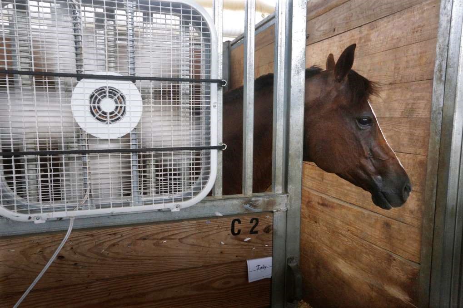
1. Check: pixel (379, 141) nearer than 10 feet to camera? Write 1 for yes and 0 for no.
1
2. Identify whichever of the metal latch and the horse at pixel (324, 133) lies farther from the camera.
the horse
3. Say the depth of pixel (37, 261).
3 feet
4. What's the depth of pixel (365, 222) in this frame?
5 feet
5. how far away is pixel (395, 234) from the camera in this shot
4 feet
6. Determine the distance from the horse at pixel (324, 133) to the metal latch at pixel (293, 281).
2 feet
